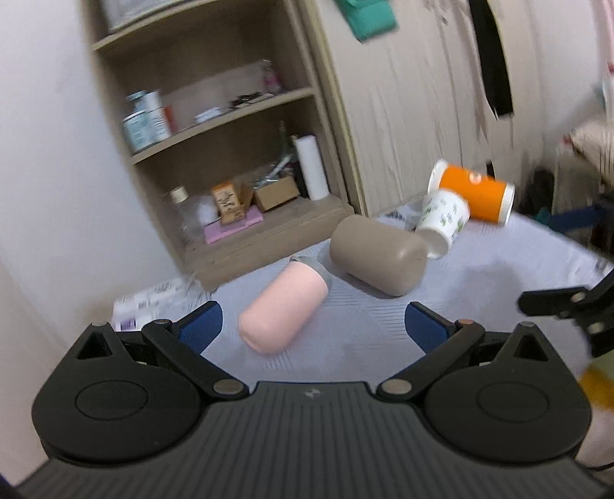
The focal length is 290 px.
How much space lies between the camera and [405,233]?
0.31 meters

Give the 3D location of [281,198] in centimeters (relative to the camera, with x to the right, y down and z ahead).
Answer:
(-8.2, -11.0, 82.4)

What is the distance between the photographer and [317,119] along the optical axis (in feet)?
2.26

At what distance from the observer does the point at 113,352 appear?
0.07 meters

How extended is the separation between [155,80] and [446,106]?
0.87 metres

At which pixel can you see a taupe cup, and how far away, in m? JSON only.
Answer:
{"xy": [378, 259], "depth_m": 0.304}

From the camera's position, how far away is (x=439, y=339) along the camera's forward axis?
0.347 feet

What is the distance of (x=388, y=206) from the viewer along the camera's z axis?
2.523 ft

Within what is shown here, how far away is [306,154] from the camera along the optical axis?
759 mm

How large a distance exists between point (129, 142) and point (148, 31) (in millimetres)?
283

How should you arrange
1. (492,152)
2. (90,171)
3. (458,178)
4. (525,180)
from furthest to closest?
(525,180) > (492,152) > (90,171) > (458,178)

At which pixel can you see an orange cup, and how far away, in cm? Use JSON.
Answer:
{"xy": [474, 192], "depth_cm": 38.0}

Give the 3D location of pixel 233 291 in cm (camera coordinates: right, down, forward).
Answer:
(-11.5, 8.2, 41.2)

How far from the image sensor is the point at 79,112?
26.00 inches

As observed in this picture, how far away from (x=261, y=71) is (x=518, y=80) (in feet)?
3.31

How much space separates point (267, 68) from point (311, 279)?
756 mm

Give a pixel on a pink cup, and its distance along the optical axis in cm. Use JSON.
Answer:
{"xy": [284, 309], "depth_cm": 29.4}

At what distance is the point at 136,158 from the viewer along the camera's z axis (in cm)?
54.7

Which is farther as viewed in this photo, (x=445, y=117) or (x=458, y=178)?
(x=445, y=117)

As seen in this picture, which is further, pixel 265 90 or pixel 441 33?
pixel 265 90
